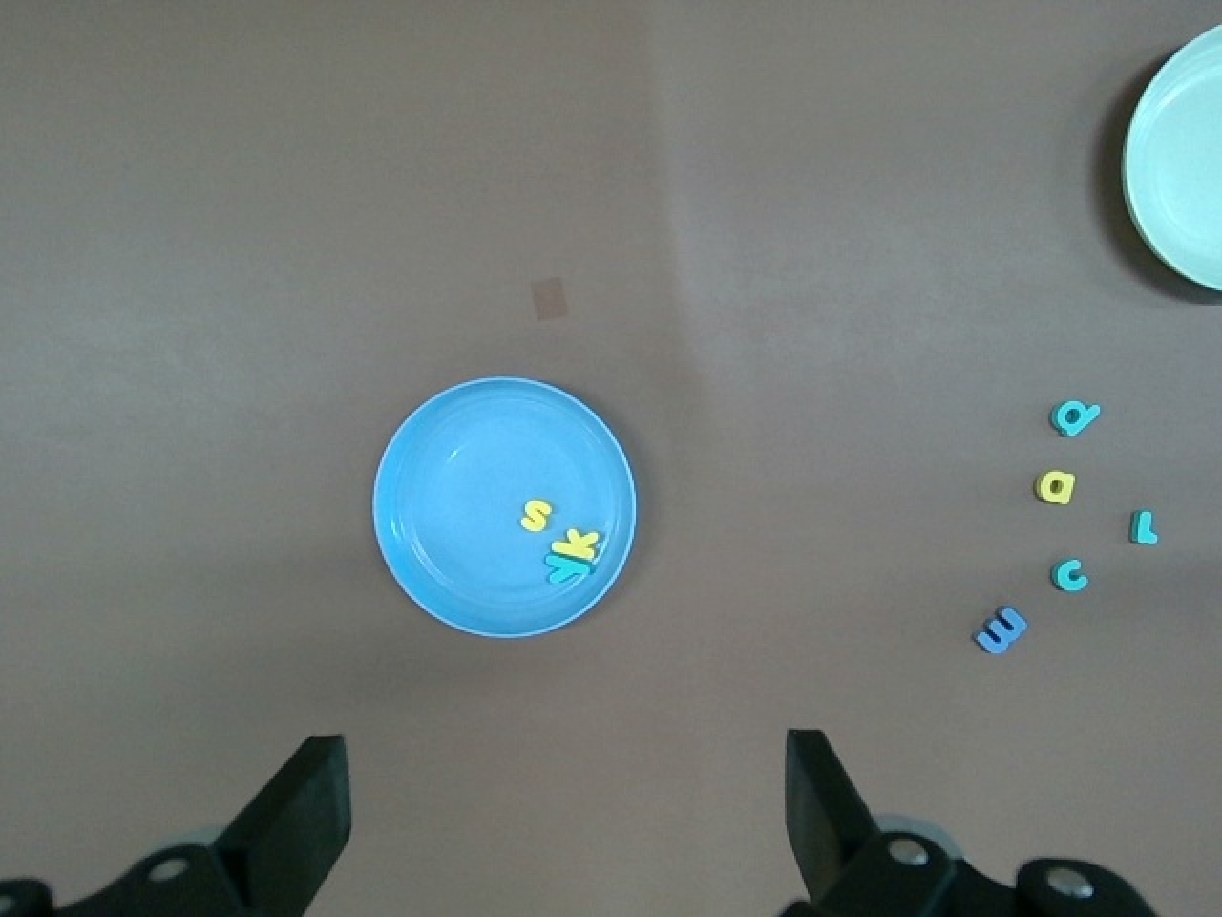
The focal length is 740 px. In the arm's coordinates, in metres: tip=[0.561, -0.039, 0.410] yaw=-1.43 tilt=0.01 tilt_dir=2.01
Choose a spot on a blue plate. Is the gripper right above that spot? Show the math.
Blue plate: pixel (459, 516)
Where the gripper would land: (611, 499)
Gap right in the picture ≈ -0.119 m
Gap up in the picture ≈ -0.011 m
Picture right, in the arm's axes = (cos(yaw), sin(yaw)) = (cos(-1.43), sin(-1.43)) = (0.140, -0.990)
Picture up, in the arm's axes = (-sin(yaw), cos(yaw)) = (0.990, 0.140)
Move = gap right · picture right + gap up · picture up = -0.119 · (0.140, -0.990) + (-0.011) · (0.990, 0.140) = (-0.028, 0.116) m
Target = tip + move = (0.561, -0.039) + (-0.028, 0.116) = (0.533, 0.077) m
Length of the move = √((-0.028)² + 0.116²) = 0.119 m
Lined up (within 0.02 m)? 0.119 ≥ 0.02, so no
